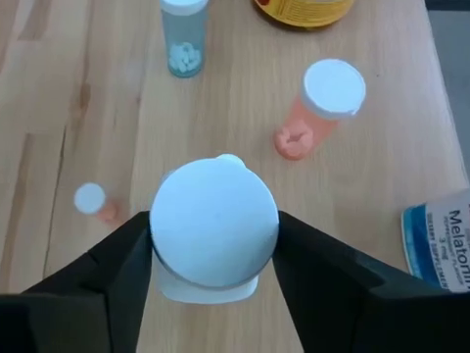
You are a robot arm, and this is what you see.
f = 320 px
Would tapping the white bottle at x=452, y=226 from the left move it closer to the middle of the image?
Answer:
no
Asked to hand over the right-hand one of the two as seen in the picture, which would you give, the white cap at x=333, y=82 or the white bottle at x=452, y=226?
Answer:
the white bottle
On which side should I place a label so it sits over the white cap at x=333, y=82, left or right?
Answer:
right
